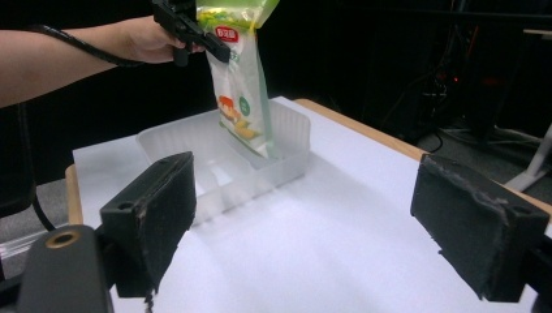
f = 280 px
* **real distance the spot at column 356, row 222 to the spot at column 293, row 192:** 0.102 metres
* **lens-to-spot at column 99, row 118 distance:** 1.181 metres
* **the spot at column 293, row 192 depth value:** 0.428 metres
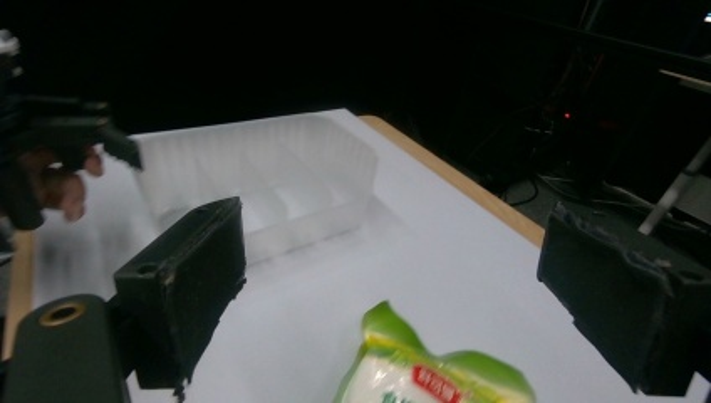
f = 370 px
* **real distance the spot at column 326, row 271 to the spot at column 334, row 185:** 0.135 metres
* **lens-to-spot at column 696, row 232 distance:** 1.612 metres
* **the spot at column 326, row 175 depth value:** 0.486 metres
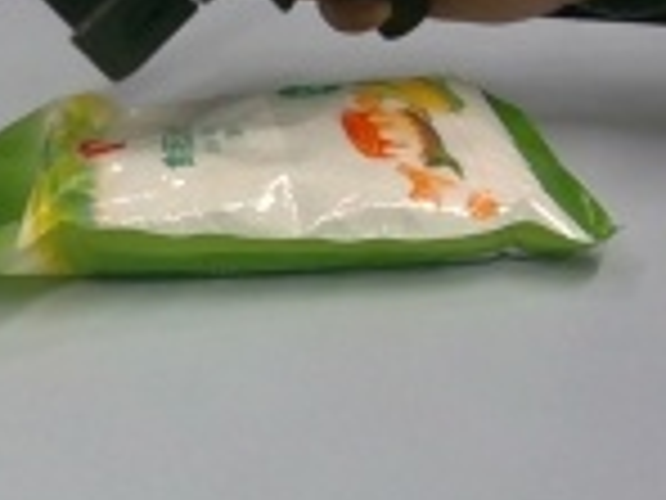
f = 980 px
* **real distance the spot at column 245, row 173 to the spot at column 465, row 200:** 0.072 metres
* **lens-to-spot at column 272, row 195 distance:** 0.322 metres
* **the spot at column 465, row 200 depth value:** 0.328 metres
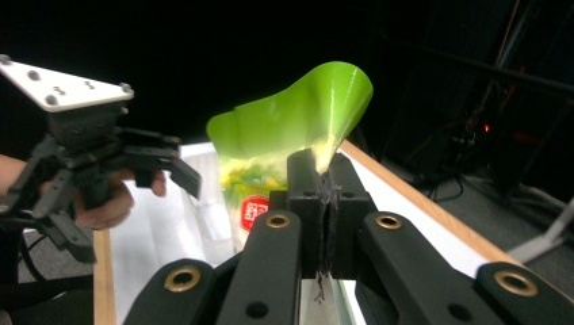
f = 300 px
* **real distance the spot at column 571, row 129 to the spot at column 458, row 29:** 0.908 metres
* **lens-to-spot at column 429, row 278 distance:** 0.052 metres
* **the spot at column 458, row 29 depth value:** 1.409 metres
